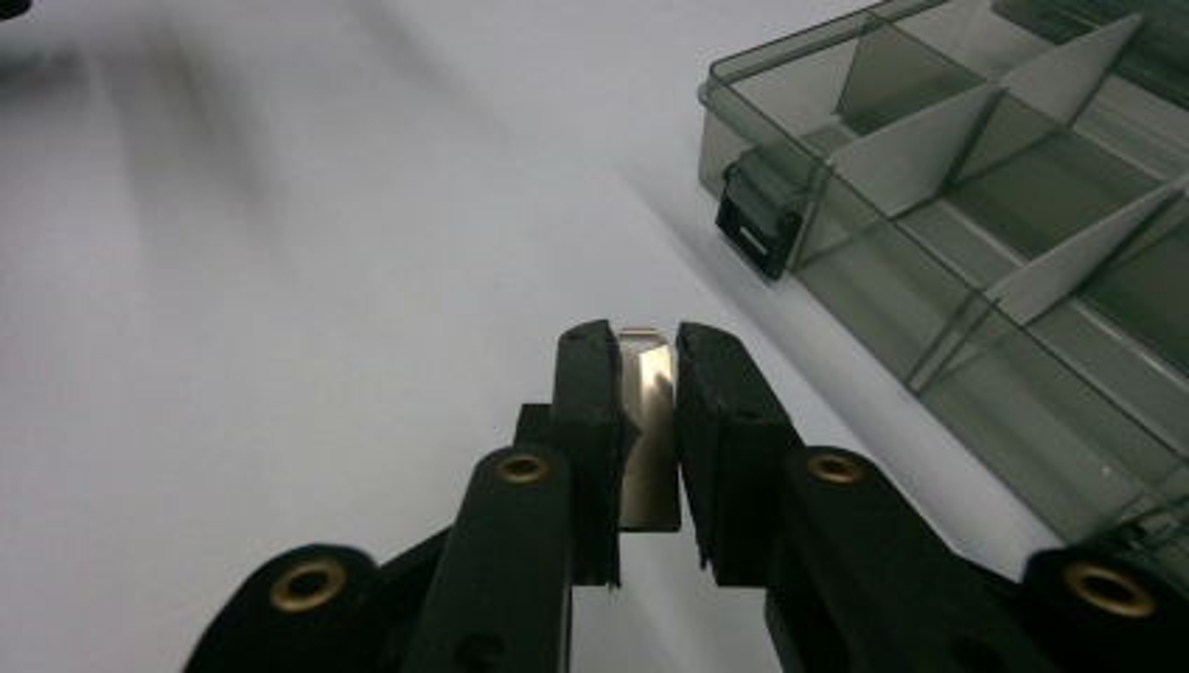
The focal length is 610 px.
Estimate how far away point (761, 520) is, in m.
0.074
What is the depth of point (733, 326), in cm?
17.3
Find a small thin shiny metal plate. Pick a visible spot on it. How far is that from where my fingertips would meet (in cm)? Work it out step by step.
Where the fingertips would meet: at (641, 371), depth: about 11.2 cm
Small thin shiny metal plate: at (649, 506), depth: about 8.7 cm
Ahead = object depth - fingertip depth = 8.7 - 11.2 = -2.5 cm
Right of the fingertips: about -0.1 cm
Down from the fingertips: about 1.8 cm
Distance = sqrt(ahead^2 + right^2 + down^2) = sqrt((-2.5)^2 + (-0.1)^2 + 1.8^2) = 3.1 cm
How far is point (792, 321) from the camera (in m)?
0.173
